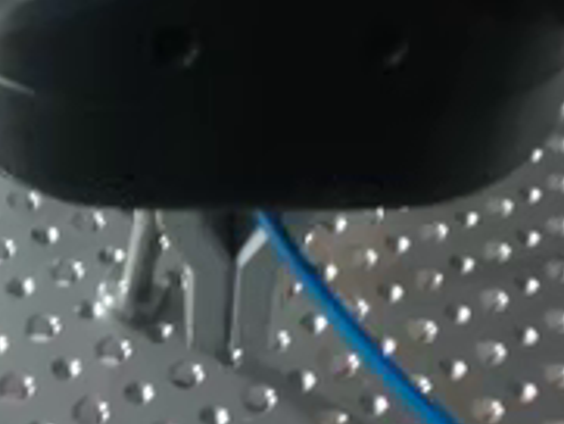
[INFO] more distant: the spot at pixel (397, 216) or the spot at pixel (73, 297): the spot at pixel (397, 216)
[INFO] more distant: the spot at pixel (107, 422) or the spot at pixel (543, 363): the spot at pixel (543, 363)
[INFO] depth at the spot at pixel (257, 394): 25 centimeters
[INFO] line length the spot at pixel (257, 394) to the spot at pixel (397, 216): 8 centimeters
